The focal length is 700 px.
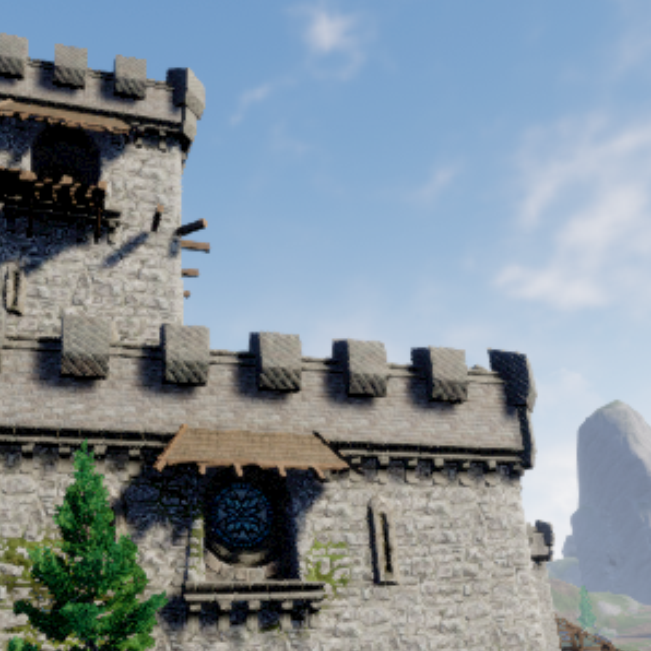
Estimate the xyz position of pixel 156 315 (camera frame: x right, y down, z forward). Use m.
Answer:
(-6.94, -0.30, 27.94)

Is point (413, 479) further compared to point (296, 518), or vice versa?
point (413, 479)

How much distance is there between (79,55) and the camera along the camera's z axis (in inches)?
1209

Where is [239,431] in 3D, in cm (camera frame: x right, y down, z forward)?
(-269, 329, 2089)

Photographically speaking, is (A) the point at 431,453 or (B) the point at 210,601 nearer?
(B) the point at 210,601

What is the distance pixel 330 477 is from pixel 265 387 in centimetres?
353

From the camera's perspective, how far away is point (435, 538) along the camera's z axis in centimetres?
2238

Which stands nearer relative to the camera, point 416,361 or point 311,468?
point 311,468

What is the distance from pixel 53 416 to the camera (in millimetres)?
18938

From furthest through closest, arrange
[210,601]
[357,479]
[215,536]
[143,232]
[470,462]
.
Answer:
1. [143,232]
2. [470,462]
3. [357,479]
4. [215,536]
5. [210,601]

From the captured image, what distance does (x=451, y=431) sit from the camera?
2387 cm

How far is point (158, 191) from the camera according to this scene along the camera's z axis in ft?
100

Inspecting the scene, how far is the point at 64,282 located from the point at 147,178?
20.9ft

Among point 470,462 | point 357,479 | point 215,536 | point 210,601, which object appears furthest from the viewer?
point 470,462

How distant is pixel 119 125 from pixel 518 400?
19.7 metres

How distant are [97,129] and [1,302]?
882 cm

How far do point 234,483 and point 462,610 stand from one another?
8.16 meters

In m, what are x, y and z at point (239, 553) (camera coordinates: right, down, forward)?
(-2.64, 6.95, 20.27)

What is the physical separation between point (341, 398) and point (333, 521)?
3971mm

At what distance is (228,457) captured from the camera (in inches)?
777

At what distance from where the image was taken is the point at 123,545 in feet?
49.7

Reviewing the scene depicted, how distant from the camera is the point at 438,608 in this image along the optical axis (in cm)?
2137

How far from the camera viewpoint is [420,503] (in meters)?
22.7
